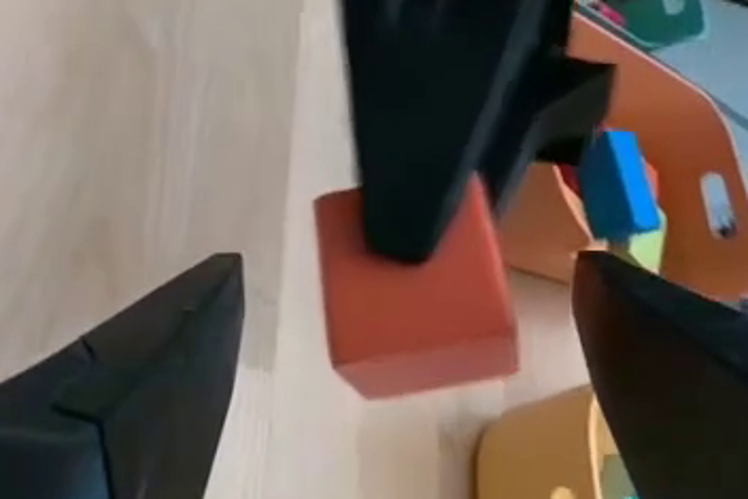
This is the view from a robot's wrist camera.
Input: tool tip to the blue block @ (619,185), distance please
(A) 668 mm
(B) 2776 mm
(C) 1362 mm
(D) 328 mm
Output: D
Input: Which direction and how far sideways to align the fingertips with the orange bin @ (672,179)?
(A) 228 mm to the left
(B) 228 mm to the right
Output: B
Input: How far must the jaws travel forward to reach the level of the orange bin @ (672,179)?
(A) 780 mm
(B) 356 mm
Output: B
